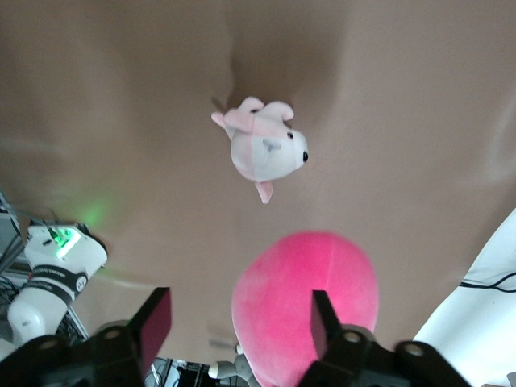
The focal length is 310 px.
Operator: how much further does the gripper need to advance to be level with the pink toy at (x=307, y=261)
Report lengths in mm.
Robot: 59
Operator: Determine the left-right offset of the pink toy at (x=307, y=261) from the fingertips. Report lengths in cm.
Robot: 4.4 right
